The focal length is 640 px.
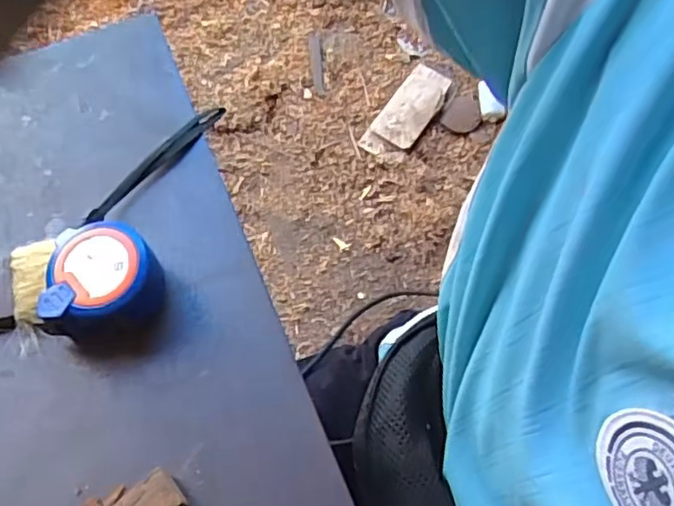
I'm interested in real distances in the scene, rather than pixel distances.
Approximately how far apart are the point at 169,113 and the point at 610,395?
0.348 m

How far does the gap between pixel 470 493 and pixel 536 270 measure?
0.171 m

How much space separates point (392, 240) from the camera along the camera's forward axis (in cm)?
123.1

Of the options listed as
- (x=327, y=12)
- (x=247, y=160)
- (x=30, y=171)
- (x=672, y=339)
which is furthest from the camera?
(x=327, y=12)

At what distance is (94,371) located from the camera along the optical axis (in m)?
0.381

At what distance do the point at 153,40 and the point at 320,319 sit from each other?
2.352 feet

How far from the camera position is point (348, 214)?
1259 millimetres

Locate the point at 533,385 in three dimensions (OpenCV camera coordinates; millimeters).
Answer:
(87, 59, 285)

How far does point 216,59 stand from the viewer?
4.521 feet

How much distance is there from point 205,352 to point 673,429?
0.254 meters

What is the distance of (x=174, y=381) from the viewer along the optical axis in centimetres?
37.8

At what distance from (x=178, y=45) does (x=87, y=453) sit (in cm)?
118.1

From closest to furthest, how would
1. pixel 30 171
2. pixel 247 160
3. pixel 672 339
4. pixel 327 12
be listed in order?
1. pixel 672 339
2. pixel 30 171
3. pixel 247 160
4. pixel 327 12

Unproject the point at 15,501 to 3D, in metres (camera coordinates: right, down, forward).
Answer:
(-0.176, 0.135, 0.352)

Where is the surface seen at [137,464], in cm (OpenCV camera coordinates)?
(-11.0, 11.7, 35.6)

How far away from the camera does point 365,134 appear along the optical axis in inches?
51.74

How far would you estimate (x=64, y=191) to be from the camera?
0.439 meters

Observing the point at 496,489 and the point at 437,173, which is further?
the point at 437,173

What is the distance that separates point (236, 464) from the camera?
35.7 centimetres

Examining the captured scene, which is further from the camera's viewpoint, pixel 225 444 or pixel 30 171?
pixel 30 171

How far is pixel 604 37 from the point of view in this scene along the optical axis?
245mm

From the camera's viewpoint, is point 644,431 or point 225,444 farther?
point 225,444

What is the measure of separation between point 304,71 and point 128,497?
116.4 centimetres
